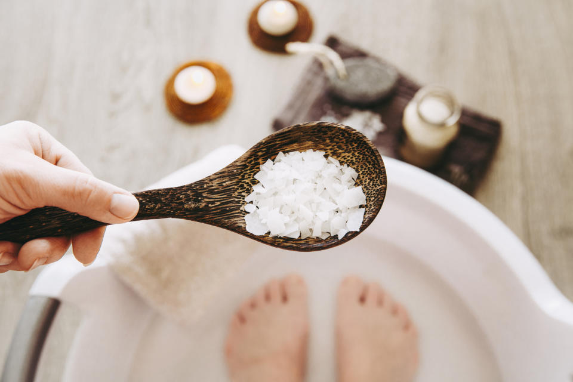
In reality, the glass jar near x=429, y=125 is 68 millimetres wide.
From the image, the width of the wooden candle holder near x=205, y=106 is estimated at 95 millimetres.
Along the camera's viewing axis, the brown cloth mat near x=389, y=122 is 734 millimetres out.
